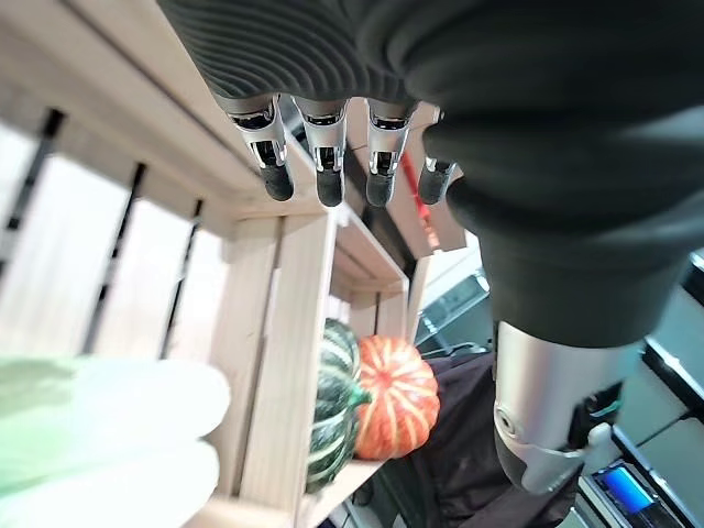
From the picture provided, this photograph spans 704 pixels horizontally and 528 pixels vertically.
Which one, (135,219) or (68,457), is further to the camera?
(135,219)

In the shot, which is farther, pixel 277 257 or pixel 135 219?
pixel 277 257

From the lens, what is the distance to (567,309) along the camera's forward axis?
0.242 ft

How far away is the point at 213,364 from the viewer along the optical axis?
419mm

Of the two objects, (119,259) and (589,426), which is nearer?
(589,426)

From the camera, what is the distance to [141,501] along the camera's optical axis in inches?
10.12

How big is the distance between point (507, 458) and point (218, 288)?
1.267 ft

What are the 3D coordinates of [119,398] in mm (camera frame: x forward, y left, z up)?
(250, 174, -83)

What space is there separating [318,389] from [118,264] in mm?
241

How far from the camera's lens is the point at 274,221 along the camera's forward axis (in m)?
0.45

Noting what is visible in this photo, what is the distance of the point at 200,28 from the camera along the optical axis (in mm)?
67

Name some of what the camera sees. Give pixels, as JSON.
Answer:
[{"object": "orange pumpkin", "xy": [396, 397]}]

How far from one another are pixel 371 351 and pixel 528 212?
1.967ft

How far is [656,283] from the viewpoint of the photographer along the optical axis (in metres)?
0.07

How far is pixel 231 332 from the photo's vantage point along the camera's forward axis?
1.395 feet

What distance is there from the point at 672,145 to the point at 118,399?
314 mm

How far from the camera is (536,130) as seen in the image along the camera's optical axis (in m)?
0.05

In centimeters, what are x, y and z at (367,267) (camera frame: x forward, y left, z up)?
(71.5, -1.7, 3.4)
